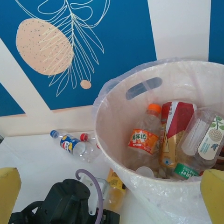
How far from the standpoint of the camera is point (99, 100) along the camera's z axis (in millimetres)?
357

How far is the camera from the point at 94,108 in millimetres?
342

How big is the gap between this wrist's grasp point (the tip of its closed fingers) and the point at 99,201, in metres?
0.329

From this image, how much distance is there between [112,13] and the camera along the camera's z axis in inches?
16.68

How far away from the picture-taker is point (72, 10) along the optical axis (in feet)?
1.418

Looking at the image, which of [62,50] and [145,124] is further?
[62,50]

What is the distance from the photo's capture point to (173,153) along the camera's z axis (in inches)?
14.48

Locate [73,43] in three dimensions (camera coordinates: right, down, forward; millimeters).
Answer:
(-103, -186, 492)

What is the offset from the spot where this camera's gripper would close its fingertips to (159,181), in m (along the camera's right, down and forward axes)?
(0.055, 0.046, 0.115)

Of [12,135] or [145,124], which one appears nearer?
[145,124]

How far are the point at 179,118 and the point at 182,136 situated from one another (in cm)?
3.6

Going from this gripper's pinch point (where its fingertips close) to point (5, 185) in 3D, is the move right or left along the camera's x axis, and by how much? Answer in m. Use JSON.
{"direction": "left", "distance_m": 0.048}

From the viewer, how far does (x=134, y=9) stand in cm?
41.1

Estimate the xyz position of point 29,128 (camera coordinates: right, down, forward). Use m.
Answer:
(-0.372, 0.074, 0.811)

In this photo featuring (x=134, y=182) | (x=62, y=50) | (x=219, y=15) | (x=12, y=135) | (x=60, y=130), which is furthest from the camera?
(x=12, y=135)

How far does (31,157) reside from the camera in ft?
2.390

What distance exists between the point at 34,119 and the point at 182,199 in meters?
0.692

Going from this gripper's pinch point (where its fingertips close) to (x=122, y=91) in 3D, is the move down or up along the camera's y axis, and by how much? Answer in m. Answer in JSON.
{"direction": "up", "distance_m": 0.077}

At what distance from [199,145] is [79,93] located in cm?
41.6

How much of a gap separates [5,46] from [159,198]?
0.571 meters

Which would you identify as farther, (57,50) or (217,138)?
(57,50)

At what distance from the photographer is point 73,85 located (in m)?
0.598

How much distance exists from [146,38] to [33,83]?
39.9 centimetres

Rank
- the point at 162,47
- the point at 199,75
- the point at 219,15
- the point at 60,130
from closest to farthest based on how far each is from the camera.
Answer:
the point at 199,75
the point at 219,15
the point at 162,47
the point at 60,130

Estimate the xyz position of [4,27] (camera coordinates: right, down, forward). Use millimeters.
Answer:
(-293, -231, 490)

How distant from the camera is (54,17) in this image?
45.0 centimetres

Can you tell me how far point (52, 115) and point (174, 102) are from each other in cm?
50.4
